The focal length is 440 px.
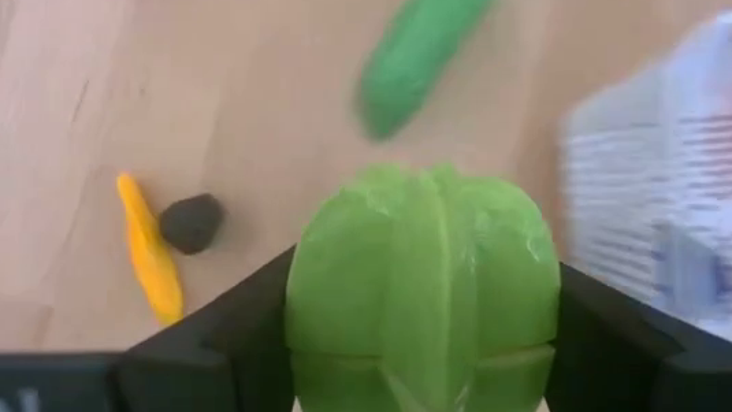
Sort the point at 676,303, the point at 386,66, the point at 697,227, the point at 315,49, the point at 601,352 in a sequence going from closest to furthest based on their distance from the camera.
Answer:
the point at 601,352, the point at 676,303, the point at 386,66, the point at 315,49, the point at 697,227

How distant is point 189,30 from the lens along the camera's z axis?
0.20 metres

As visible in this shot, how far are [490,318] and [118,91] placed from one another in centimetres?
18.8

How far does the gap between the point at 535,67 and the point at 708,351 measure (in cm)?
18.1

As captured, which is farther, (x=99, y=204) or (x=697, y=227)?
(x=697, y=227)

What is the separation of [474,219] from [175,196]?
0.16m

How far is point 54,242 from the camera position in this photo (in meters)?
0.19

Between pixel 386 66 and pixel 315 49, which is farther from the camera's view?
pixel 315 49

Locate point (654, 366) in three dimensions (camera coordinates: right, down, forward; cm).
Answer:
(3.8, 2.1, 5.8)

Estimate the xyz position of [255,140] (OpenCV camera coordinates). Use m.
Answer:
(-0.050, -0.030, 0.201)

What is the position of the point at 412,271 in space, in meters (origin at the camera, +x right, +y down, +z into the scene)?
(0.008, 0.011, 0.075)

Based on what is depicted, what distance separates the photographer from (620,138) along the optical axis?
0.17 m

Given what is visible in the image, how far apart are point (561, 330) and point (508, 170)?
0.14 m

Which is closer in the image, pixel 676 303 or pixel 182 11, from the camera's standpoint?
pixel 676 303

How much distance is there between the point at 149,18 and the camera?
0.19 meters

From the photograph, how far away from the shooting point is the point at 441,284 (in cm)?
7.1

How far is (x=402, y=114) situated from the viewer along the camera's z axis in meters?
0.19

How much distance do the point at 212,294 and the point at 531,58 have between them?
0.19 metres

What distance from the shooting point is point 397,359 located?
7.6 centimetres

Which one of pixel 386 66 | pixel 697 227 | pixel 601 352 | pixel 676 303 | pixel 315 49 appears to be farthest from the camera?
pixel 697 227

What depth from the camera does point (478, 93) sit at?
8.35 inches

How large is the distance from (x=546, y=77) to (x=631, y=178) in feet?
0.25

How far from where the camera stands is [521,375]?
8.1 cm
